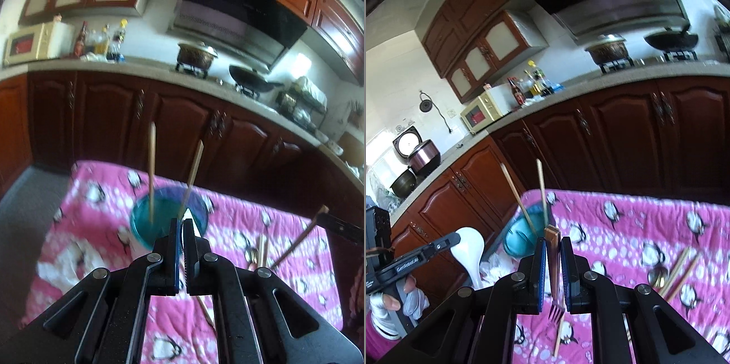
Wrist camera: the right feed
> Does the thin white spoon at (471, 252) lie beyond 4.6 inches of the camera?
Yes
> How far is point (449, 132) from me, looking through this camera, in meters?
1.511 meters
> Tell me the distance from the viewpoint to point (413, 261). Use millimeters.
144 millimeters
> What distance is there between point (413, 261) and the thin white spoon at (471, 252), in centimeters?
9.2 centimeters
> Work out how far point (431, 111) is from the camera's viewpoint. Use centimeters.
134.2 centimeters
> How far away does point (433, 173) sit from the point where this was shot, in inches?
37.4 inches
